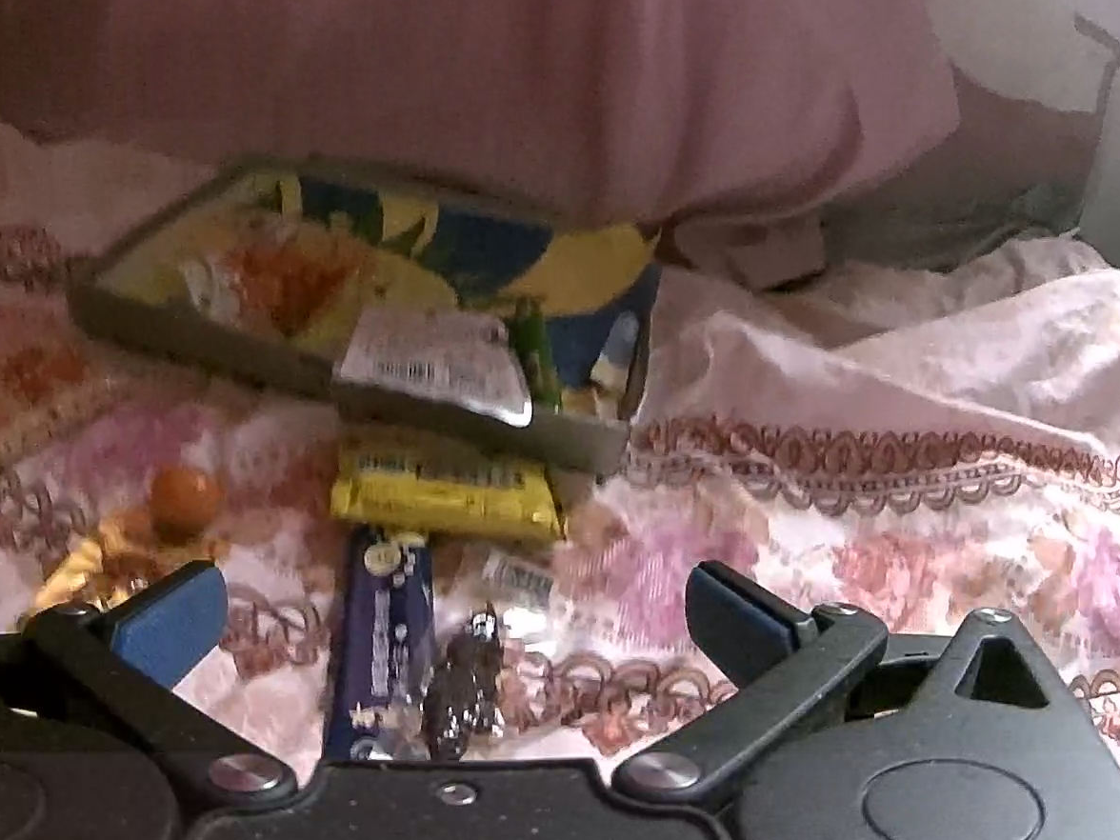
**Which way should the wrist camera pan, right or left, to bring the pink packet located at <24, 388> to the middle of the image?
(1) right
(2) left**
(2) left

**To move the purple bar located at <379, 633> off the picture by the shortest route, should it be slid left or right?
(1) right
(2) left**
(2) left

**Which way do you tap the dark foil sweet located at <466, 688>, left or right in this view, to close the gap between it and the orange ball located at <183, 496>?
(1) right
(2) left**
(2) left

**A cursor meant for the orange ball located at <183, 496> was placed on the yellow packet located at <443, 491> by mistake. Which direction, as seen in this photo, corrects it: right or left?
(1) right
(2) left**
(2) left

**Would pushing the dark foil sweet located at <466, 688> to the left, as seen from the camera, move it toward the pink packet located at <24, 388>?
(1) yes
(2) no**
(1) yes

